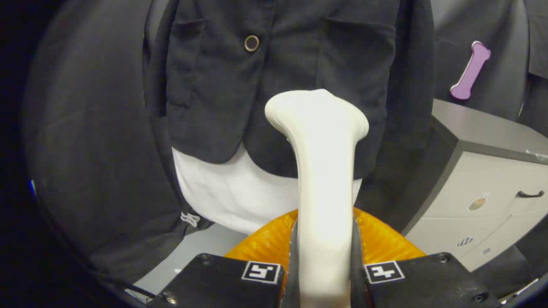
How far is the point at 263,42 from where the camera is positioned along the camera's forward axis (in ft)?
0.740

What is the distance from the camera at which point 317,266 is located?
91 millimetres

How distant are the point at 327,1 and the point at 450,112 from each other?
1.122 ft

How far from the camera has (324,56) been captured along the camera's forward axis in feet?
0.741

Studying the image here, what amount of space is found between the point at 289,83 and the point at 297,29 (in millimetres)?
85

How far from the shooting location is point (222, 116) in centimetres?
27.8

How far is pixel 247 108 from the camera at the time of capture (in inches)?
10.44

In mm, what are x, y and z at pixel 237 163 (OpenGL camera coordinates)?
(-59, -17, -319)

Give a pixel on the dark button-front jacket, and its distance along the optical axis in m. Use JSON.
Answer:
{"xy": [297, 44], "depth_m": 0.224}

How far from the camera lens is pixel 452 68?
18.99 inches

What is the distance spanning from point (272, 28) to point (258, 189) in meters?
0.271

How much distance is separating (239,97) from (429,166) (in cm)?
30.6

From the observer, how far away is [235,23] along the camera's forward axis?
0.222 m

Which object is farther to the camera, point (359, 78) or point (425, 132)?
point (425, 132)

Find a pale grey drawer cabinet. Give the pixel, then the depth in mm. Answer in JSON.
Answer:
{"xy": [487, 177], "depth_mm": 189}

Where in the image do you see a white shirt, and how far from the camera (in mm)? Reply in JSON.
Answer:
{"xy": [233, 196], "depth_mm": 340}

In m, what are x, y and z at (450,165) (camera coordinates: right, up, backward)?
(0.239, -0.028, -0.206)

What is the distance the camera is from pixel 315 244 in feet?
0.325

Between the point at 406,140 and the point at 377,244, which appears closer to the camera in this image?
the point at 377,244

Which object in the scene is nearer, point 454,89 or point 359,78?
point 359,78

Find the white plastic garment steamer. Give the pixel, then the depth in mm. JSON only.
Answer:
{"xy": [319, 170], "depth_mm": 121}
